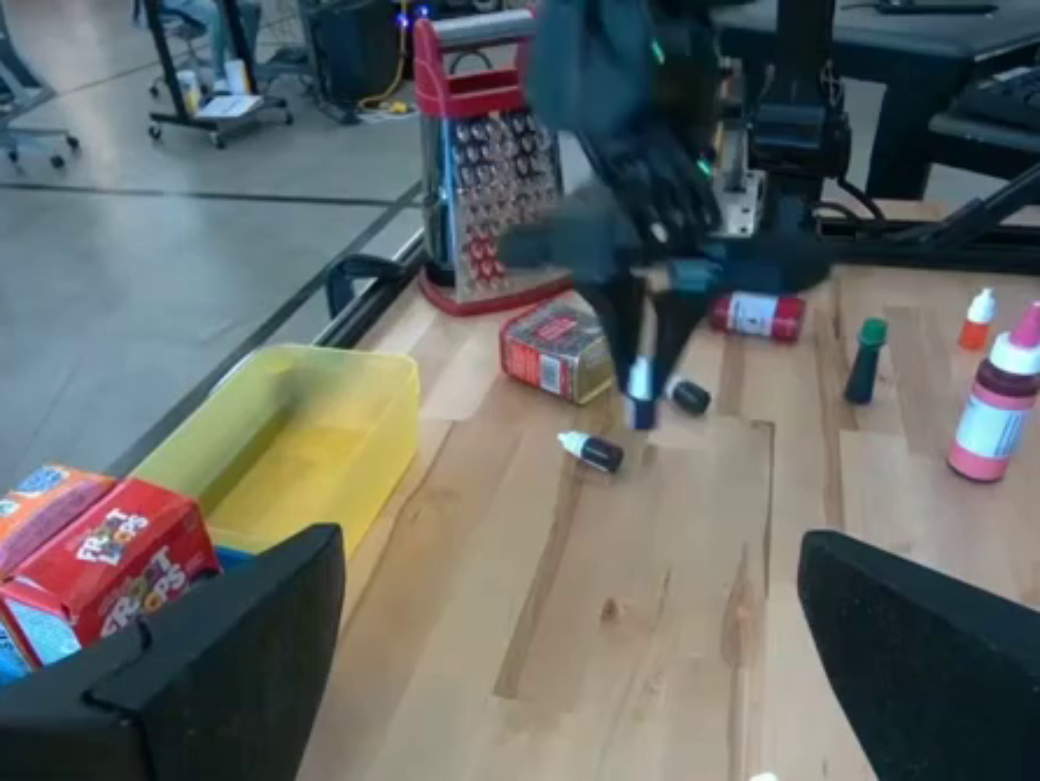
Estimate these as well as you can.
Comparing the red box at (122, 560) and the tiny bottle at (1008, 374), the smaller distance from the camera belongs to the red box.
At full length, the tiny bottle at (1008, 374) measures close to 102 mm.
